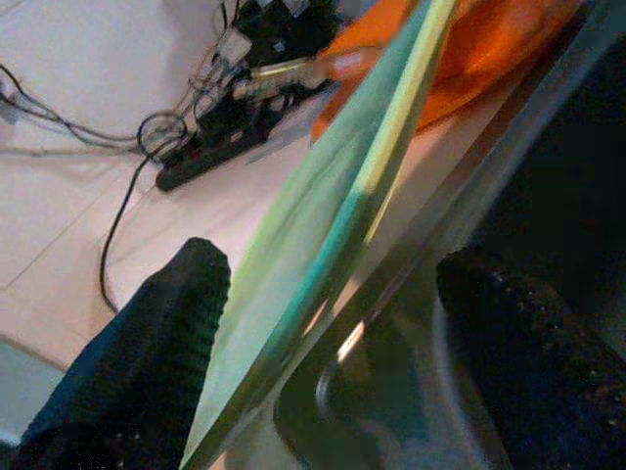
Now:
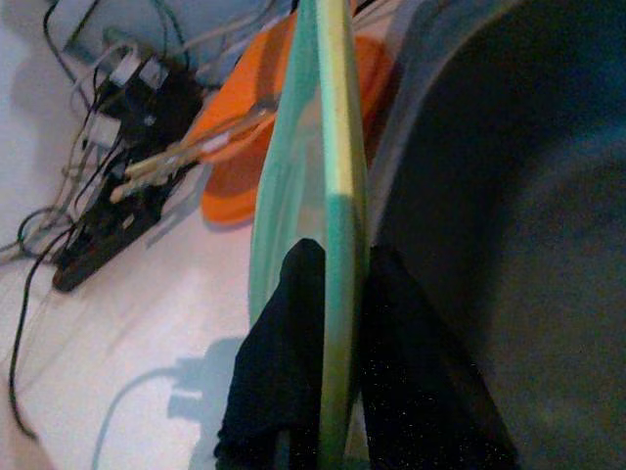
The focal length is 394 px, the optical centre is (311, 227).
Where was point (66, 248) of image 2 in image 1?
[175, 150]
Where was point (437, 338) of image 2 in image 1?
on the gripper
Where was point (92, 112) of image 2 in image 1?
[229, 28]
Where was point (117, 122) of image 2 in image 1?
[249, 43]
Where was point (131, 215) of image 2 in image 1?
[240, 132]
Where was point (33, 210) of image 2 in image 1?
[156, 111]
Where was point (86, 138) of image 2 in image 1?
[218, 52]
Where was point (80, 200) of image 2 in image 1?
[197, 111]
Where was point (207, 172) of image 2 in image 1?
[326, 101]
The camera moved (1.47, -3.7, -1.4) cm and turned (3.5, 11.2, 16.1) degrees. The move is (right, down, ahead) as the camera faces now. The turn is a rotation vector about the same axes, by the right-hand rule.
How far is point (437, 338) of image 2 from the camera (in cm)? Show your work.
Same point in image 1: it moves with the camera, so can't triangulate
Depth ≈ 6.3 cm
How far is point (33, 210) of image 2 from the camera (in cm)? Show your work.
Same point in image 1: (156, 111)
Lens distortion: small
With the camera's turn undone = (156, 111) rotated by (-3.5, -11.2, -16.1) degrees = (35, 188)
Disparity in y = 188 − 210 = -22 px
Pixels from centre = 188 − 227 = -39 px
Depth = (focal length × move down − pixels from centre × move ahead) / disparity = (394 × (-3.7) − (-39) × (-1.4)) / (-22) = (-1457.8 − 54.6) / (-22) = -1512.4 / (-22) = 68.7 cm
